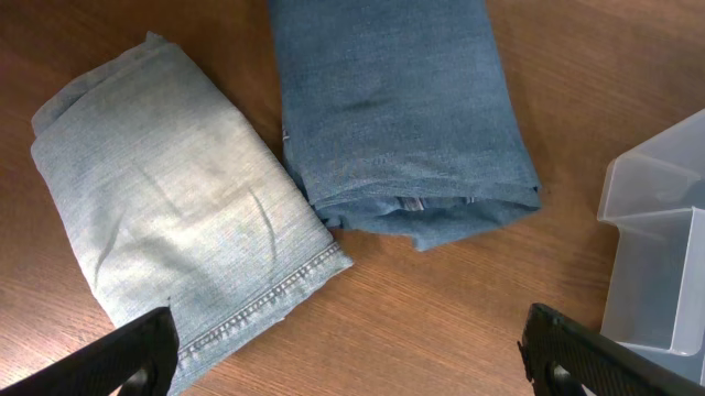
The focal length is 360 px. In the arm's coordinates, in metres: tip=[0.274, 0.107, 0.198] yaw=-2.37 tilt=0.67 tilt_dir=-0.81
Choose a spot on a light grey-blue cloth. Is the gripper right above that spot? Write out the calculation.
Light grey-blue cloth: at (199, 237)
Going straight down, the gripper lands at: (349, 291)
Error right in the image ~ -0.112 m
Error up in the image ~ 0.039 m
Image right, in the arm's axes = (cos(yaw), sin(yaw)) = (cos(-2.37), sin(-2.37)) = (-0.717, -0.697)
Image up, in the arm's axes = (-sin(yaw), cos(yaw)) = (0.697, -0.717)
Move = error right * image right + error up * image up = -0.112 * (-0.717, -0.697) + 0.039 * (0.697, -0.717) = (0.107, 0.050) m
Target = tip + move = (0.274, 0.107) + (0.107, 0.050) = (0.381, 0.157) m
Distance to move = sqrt(0.107**2 + 0.050**2) = 0.118 m
Lined up (within 0.02 m)? 0.118 >= 0.02, so no
